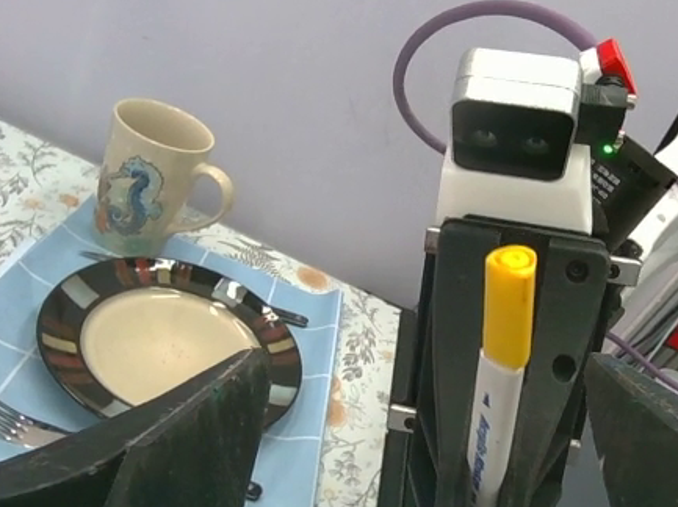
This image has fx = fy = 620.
How much does the wrist need to advance for the fingertips to be even with the fork at pixel (5, 417)?
A) 0.23 metres
B) 0.12 metres
Answer: B
So how far away from us is the capped pen at pixel (498, 393) in this picture?
A) 0.16 metres
B) 0.07 metres
C) 0.11 metres
Answer: A
Tell me if the capped pen at pixel (498, 393) is further right than the fingers.
A) Yes
B) No
Answer: A
